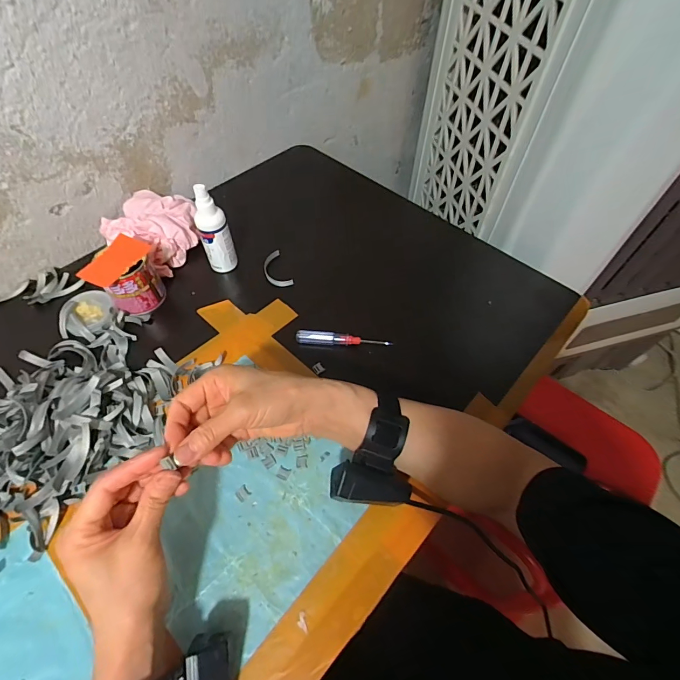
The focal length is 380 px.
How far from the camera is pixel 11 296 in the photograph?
1.749ft

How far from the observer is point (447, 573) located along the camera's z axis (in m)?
0.83

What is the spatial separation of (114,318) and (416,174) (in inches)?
32.13

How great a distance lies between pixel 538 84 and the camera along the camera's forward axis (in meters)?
0.55

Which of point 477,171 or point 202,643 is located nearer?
point 202,643

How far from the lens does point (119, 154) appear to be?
0.54 meters

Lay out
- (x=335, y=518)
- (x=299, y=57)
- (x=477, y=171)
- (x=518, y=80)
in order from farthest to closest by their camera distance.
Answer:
(x=477, y=171) > (x=299, y=57) > (x=518, y=80) > (x=335, y=518)

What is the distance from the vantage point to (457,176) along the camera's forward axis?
80.6 cm

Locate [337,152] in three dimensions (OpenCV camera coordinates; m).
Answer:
(-0.005, -0.420, 0.855)

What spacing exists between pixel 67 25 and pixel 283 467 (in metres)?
0.54

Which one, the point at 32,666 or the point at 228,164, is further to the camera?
the point at 228,164

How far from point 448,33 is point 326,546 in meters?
0.89

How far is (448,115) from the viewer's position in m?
0.79

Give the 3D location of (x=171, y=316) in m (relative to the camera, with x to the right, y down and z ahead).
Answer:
(-0.250, -0.035, 0.563)

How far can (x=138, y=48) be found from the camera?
481 millimetres

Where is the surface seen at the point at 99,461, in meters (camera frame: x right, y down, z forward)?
(-0.243, 0.123, 0.385)

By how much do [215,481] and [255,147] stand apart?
1.915 feet

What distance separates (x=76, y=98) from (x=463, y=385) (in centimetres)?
67.8

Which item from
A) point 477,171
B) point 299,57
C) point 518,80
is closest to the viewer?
point 518,80

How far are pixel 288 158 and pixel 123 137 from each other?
292 millimetres

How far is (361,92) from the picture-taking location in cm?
81.6

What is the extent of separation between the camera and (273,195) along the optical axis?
73.4 centimetres

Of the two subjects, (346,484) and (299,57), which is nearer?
(346,484)
